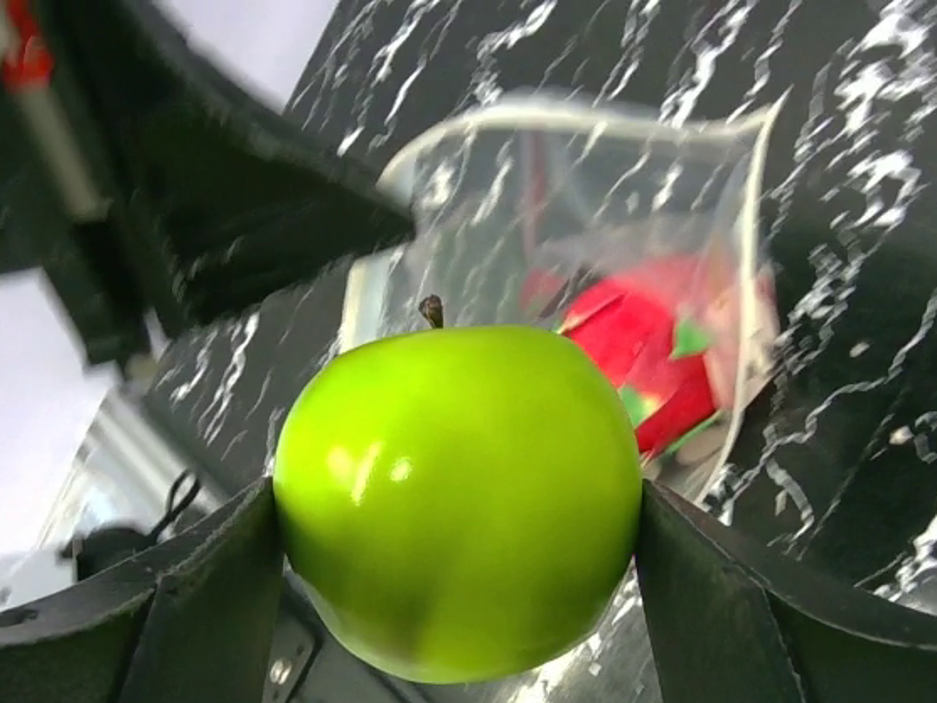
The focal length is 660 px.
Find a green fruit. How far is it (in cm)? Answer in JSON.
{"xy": [457, 472], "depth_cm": 11.1}
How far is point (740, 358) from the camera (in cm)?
29.9
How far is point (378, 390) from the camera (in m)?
0.118
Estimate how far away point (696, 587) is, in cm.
10.4
